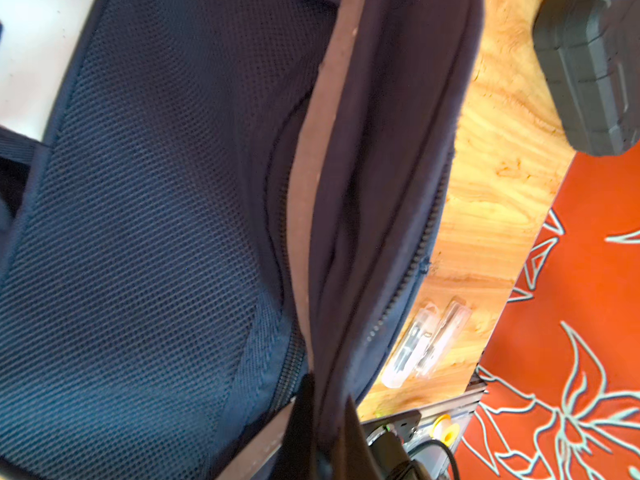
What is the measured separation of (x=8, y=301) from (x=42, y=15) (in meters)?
0.105

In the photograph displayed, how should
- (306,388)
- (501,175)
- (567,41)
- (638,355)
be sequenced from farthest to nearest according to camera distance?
(638,355) → (501,175) → (567,41) → (306,388)

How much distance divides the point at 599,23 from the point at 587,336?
48.4 cm

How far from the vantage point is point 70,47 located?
0.110m

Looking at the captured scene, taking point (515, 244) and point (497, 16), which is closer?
point (497, 16)

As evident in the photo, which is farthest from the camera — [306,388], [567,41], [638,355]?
[638,355]

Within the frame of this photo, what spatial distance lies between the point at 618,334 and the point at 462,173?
0.407 metres

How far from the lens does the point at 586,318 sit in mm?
507

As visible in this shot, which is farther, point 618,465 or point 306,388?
point 618,465

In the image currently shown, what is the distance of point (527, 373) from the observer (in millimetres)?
585

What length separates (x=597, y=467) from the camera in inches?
19.29

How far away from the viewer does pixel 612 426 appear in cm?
47.4

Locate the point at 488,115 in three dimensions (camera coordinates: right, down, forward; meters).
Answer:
(0.217, -0.150, 0.349)

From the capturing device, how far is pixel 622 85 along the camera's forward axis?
324mm

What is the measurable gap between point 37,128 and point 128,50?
0.166 ft

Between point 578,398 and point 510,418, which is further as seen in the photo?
point 510,418

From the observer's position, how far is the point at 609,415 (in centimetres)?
47.7

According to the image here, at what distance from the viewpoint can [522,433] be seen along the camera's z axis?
0.590 meters

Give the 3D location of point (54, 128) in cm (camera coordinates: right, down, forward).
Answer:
(-10.3, -4.1, 10.6)

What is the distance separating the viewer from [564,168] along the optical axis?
469 millimetres

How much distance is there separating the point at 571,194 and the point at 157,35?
0.694m

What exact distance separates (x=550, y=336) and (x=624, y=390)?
0.378 ft

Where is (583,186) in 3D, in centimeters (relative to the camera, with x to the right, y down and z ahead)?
(49.8, -9.5, 51.4)
